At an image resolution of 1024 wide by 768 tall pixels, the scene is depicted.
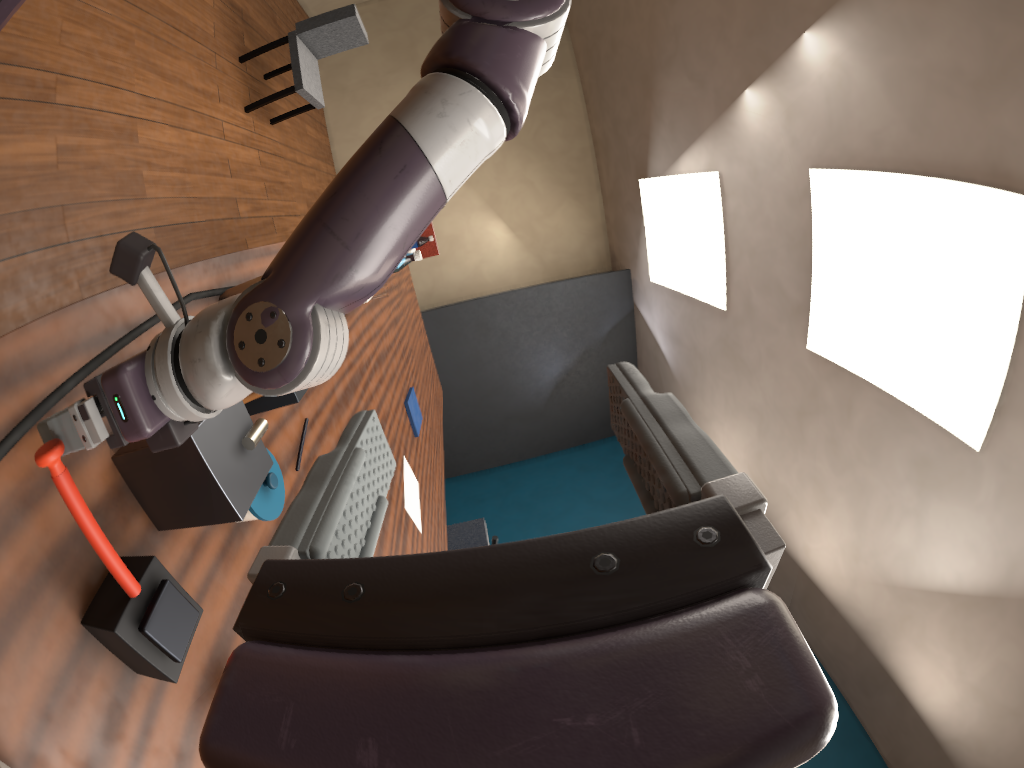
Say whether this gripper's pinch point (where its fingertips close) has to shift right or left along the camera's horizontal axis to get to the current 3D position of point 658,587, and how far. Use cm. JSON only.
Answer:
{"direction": "right", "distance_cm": 2.8}

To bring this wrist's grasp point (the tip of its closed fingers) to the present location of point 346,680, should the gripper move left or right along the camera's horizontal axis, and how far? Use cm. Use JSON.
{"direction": "left", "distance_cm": 1.7}

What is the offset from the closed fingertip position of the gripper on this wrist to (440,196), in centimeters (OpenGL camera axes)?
(-3.4, 12.0, -4.9)

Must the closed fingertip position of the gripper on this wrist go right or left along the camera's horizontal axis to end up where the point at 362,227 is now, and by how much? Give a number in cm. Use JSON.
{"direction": "left", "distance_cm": 7.0}

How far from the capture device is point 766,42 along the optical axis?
130.6 cm

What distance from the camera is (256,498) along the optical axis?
1.403 ft

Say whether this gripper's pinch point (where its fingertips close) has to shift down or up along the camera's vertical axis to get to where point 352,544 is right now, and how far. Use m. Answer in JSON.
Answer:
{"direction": "down", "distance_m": 0.035}

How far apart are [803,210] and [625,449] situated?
2491 mm

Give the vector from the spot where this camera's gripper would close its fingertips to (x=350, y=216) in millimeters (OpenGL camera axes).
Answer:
(-76, 99, -24)

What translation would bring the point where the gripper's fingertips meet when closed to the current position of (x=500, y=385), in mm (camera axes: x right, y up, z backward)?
(-132, -5, -4579)

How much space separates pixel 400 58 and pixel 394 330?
394.0cm

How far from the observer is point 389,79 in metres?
3.513

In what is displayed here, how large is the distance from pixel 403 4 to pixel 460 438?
18.789ft

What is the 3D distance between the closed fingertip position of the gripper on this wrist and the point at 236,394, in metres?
0.172

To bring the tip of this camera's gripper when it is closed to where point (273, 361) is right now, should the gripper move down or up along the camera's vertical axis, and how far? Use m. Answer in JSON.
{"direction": "up", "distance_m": 0.025}

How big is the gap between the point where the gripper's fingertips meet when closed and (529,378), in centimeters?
461.0

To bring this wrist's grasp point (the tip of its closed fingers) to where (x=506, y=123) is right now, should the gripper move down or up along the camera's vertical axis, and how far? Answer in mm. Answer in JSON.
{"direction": "up", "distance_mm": 174}

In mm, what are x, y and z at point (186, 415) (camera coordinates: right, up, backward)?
(-203, -20, -185)

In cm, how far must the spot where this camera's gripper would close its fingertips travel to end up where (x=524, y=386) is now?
464.0

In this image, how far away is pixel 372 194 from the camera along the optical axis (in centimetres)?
17.7
